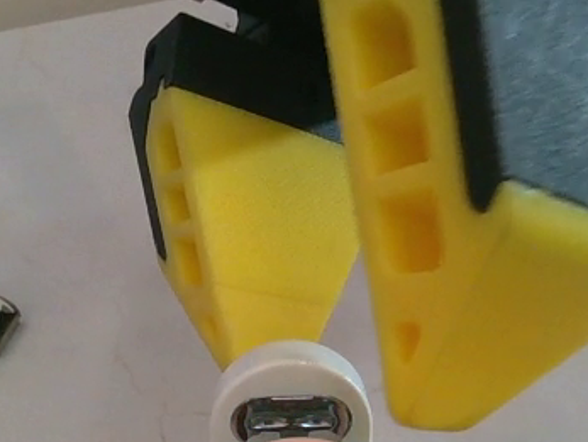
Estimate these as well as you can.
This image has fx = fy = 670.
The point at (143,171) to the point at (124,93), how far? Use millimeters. 413 mm
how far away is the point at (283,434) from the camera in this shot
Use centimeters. 9.7 cm
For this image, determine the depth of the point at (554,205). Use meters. 0.072 m
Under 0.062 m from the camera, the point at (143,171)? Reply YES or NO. NO
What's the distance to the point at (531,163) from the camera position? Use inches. 2.8 in
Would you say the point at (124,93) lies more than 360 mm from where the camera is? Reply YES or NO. YES
